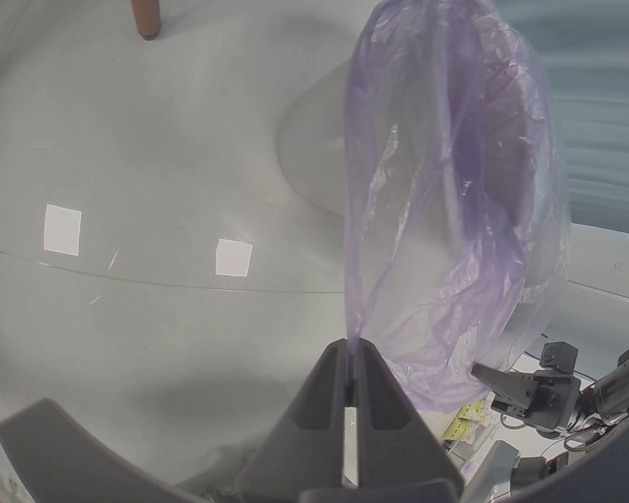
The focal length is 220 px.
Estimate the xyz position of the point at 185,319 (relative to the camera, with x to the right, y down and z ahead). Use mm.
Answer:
(-176, 94, 280)

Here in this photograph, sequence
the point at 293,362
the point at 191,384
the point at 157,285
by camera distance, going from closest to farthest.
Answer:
the point at 157,285 < the point at 191,384 < the point at 293,362

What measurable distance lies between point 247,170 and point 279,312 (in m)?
0.222

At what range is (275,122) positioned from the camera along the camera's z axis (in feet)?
0.897

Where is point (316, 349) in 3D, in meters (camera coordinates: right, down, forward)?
(0.000, 0.193, 0.423)

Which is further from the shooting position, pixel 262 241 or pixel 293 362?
pixel 293 362

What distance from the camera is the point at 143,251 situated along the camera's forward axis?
9.15 inches

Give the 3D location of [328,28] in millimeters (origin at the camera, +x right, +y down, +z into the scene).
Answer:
(10, -353, 250)

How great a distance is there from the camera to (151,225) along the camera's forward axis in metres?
0.232

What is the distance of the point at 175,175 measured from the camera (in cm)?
23.4

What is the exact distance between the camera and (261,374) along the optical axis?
1.212 feet

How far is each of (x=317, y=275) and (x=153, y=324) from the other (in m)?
0.258

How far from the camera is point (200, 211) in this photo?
26.0cm

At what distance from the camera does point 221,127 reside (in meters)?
0.244

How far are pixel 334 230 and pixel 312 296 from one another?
12.1 centimetres

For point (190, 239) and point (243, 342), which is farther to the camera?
point (243, 342)

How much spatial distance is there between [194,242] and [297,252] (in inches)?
5.95

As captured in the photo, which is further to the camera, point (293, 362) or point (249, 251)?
point (293, 362)

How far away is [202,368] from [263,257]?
0.652 ft

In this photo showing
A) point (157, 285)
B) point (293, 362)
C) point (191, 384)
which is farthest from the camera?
point (293, 362)

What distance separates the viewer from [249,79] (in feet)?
0.775

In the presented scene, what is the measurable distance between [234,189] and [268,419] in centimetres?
44.1

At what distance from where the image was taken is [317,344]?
0.422 m
